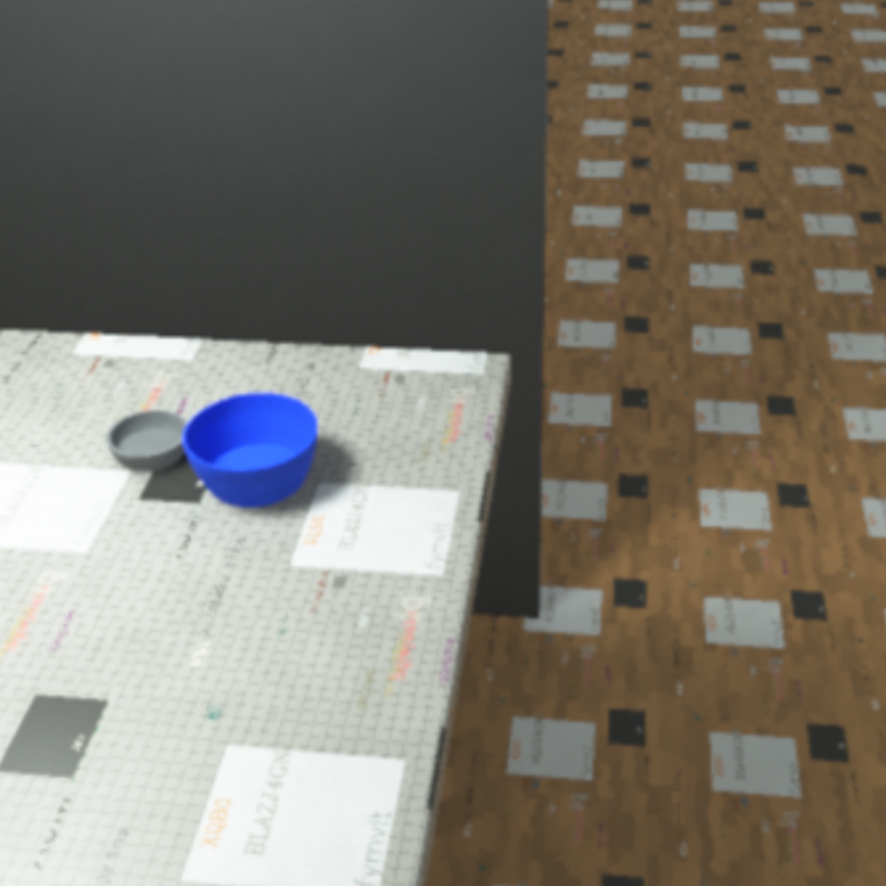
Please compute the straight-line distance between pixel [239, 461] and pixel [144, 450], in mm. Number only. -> 83
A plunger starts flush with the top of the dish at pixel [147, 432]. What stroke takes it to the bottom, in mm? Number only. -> 16
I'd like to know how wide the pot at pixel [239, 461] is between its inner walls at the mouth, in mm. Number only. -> 103
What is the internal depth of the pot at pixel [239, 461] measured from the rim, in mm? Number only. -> 43
